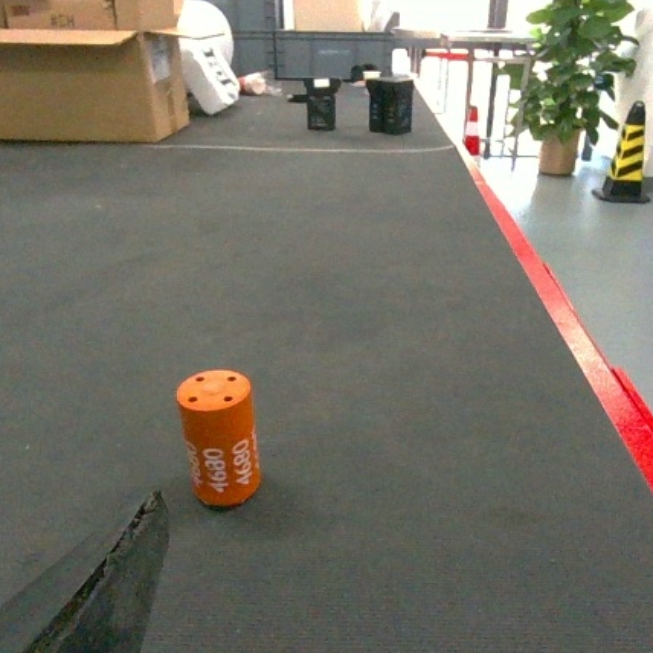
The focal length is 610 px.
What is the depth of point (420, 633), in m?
0.312
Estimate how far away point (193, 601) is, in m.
0.327
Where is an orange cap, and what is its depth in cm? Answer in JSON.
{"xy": [218, 438], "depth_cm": 36.1}
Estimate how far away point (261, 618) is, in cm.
32.0
